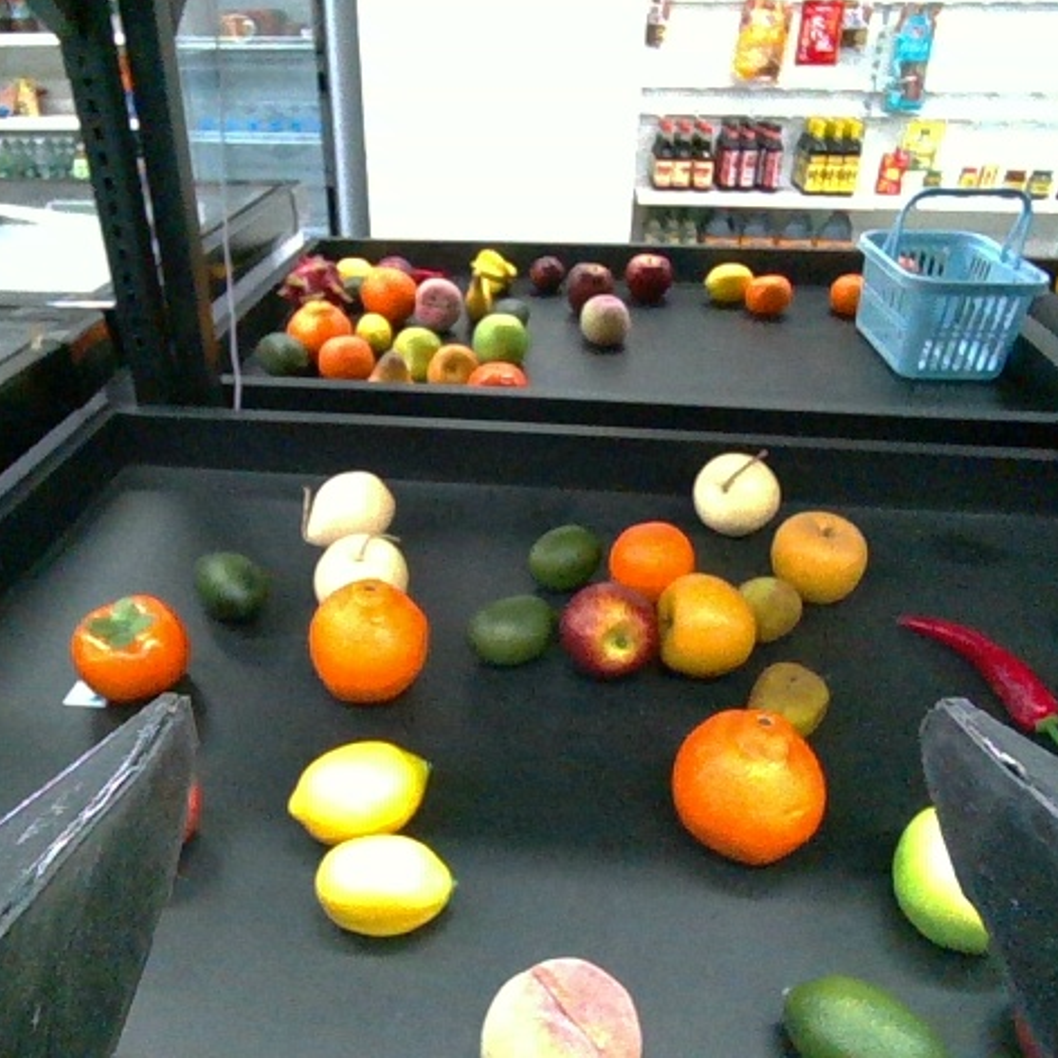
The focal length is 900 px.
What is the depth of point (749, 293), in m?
1.68
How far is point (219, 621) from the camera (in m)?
0.83
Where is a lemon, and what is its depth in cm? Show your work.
Pixel: (360, 789)
Edges: (289, 805), (430, 775)
Size in pixels = √((430 − 289)² + (805 − 775)²) = 144 px
Real size ≈ 9.7 cm
Distance from the camera = focal length × real size ÷ size in pixels = 900 × 9.7 ÷ 144 = 60.6 cm
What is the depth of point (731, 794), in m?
0.57
